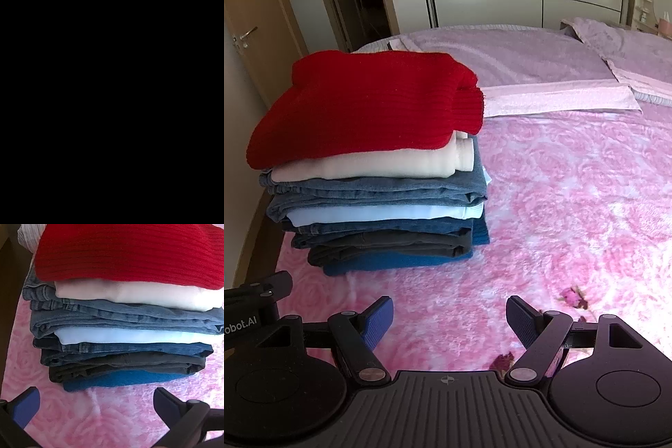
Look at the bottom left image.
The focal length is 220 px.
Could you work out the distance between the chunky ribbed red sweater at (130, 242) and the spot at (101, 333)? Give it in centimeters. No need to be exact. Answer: Approximately 13 cm.
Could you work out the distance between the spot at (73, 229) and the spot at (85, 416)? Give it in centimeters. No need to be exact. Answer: Approximately 30 cm.
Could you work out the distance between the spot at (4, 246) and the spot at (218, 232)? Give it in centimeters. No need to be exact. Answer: Approximately 204 cm.
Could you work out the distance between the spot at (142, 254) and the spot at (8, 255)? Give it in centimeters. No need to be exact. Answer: Approximately 182 cm.
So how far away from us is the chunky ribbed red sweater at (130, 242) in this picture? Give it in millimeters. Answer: Around 215 mm.
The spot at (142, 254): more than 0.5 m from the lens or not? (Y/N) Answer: N
